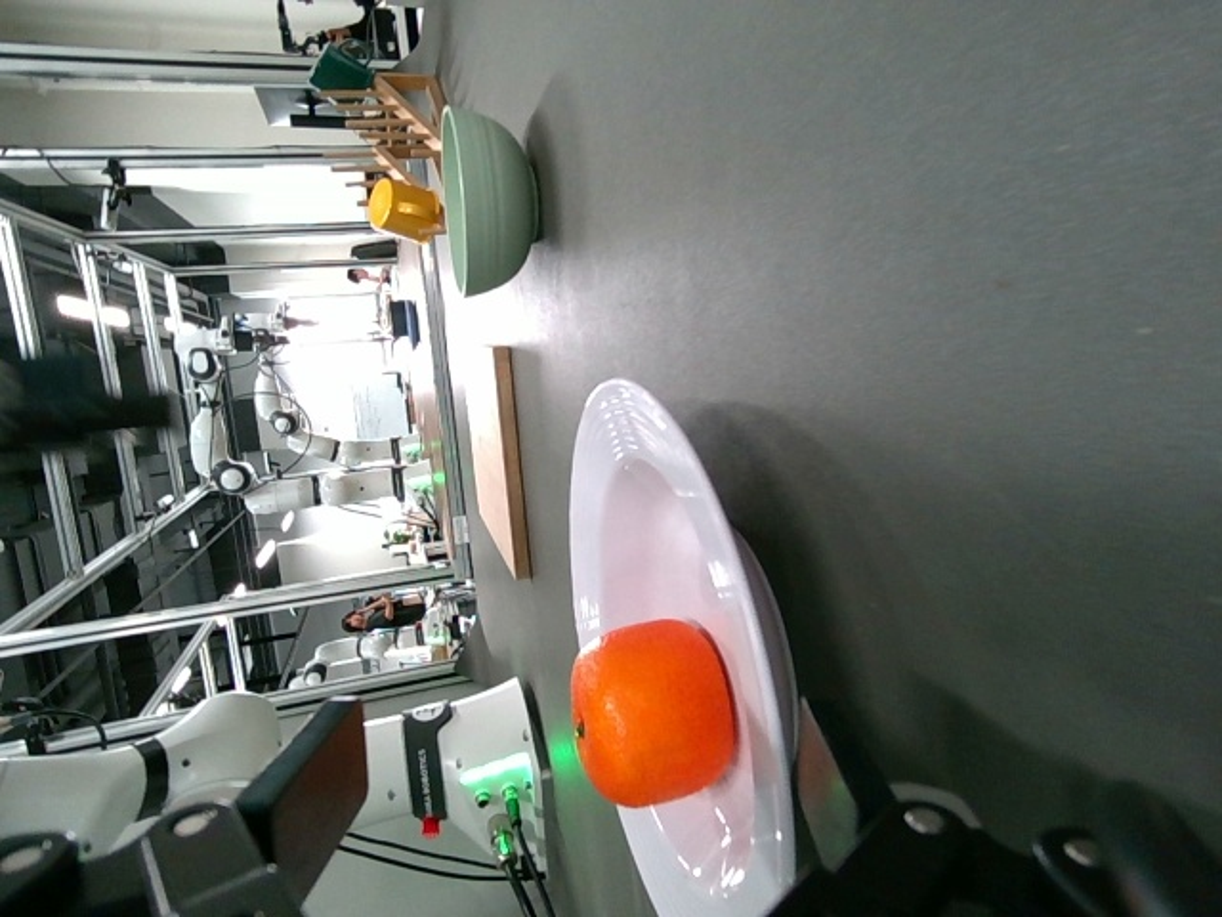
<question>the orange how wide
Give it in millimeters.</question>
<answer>62 millimeters.</answer>
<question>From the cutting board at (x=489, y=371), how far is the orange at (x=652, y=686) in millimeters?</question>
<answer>543 millimeters.</answer>
